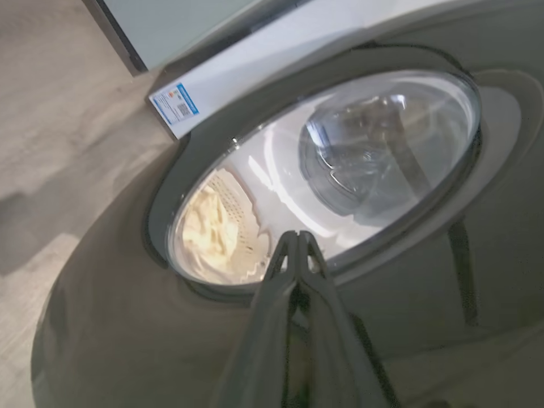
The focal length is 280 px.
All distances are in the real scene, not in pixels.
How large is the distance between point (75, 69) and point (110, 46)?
0.336 ft

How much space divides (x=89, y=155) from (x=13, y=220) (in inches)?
6.56

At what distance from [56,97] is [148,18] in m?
0.226

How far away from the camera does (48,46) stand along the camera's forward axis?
0.526 meters

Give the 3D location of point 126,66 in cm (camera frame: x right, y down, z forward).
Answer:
(-32.8, -31.2, 63.9)

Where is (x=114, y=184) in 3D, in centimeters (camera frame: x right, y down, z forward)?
(-32.5, -4.0, 60.0)

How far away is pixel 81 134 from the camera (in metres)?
0.559

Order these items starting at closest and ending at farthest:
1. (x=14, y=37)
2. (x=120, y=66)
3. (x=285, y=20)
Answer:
(x=285, y=20) → (x=14, y=37) → (x=120, y=66)

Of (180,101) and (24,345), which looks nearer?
(24,345)

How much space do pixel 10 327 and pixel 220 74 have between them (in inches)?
21.25

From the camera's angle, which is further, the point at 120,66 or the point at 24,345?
the point at 120,66

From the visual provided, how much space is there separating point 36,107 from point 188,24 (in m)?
0.309

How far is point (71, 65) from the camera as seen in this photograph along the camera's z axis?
555mm

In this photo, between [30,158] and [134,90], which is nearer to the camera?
[30,158]

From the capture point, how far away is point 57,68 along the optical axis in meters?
0.535

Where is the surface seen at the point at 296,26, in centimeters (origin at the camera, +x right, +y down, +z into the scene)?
(3.5, -26.1, 39.6)

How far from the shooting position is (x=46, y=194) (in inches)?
19.99

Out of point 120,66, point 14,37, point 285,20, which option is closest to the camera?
point 285,20

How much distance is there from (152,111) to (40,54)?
0.719 ft

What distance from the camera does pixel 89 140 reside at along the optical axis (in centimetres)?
56.8

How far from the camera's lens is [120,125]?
619 millimetres

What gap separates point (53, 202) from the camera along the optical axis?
1.690 feet

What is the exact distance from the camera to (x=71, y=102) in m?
0.550
